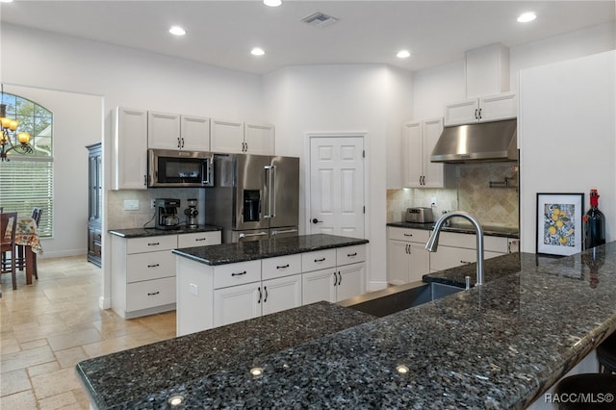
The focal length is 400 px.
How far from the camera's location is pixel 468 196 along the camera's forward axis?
16.9ft

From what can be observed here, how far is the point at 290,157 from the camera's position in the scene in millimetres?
5090

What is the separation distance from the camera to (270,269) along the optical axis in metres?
2.89

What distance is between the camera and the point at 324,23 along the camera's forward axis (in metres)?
3.99

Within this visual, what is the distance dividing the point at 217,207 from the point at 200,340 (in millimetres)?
3624

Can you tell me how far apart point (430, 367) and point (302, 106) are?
4.91 metres

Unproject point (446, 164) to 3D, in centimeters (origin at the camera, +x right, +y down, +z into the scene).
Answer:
(178, -53, 512)

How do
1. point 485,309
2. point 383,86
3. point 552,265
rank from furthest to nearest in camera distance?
point 383,86, point 552,265, point 485,309

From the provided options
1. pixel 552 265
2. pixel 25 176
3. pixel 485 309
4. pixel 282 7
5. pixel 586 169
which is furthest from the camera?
pixel 25 176

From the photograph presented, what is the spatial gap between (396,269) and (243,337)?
414cm

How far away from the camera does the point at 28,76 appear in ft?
13.3

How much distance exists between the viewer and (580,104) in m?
2.71

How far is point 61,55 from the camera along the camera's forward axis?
4.24 metres

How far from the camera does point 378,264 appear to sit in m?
5.32

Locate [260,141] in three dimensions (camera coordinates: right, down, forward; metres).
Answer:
(-0.65, -0.86, 5.41)

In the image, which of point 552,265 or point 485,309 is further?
point 552,265

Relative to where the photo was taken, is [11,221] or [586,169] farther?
[11,221]

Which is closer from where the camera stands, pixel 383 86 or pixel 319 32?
pixel 319 32

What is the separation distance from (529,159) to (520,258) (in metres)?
0.81

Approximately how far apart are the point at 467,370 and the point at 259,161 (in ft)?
13.9

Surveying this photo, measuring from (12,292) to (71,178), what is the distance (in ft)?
11.1

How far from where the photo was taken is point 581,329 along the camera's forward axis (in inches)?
36.5

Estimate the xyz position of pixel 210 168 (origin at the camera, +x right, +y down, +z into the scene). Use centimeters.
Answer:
(-118, -44, 481)
